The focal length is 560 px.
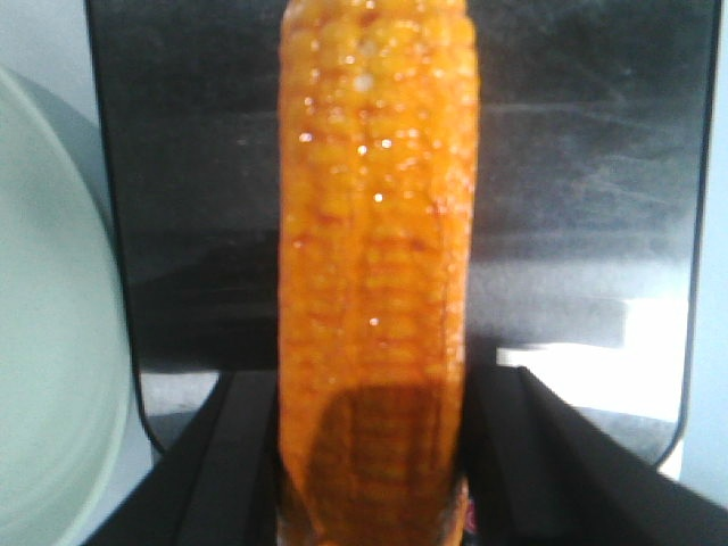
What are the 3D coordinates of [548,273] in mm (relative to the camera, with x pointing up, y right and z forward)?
(-3, 44, 131)

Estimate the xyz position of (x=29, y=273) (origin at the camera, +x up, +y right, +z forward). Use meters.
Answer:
(-0.004, -0.103, 0.176)

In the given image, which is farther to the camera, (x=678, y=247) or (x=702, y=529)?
(x=678, y=247)

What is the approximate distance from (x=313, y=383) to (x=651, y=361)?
8.4cm

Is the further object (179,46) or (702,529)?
(179,46)

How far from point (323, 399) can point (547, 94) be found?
8.1cm

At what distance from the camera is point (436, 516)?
104 millimetres

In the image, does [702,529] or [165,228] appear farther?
[165,228]

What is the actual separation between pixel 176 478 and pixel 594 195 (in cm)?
10.2

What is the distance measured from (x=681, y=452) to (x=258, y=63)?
16.9 cm

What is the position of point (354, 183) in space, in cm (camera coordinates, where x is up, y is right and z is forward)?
(1.3, -0.1, 9.5)

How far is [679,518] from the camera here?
7.2 cm

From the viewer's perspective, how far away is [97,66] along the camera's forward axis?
0.132 m

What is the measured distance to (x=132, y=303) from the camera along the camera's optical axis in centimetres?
14.2

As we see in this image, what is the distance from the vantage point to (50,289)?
17.5 centimetres

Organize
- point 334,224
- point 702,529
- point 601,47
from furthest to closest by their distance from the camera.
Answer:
point 601,47, point 334,224, point 702,529

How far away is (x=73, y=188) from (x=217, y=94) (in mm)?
62

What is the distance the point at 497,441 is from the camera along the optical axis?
0.314 ft

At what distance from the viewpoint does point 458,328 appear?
4.05 inches

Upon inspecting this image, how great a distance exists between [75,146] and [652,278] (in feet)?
0.526

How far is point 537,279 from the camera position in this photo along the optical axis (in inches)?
5.18

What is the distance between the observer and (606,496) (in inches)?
3.06

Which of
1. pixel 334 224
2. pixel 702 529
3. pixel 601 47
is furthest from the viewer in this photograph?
pixel 601 47
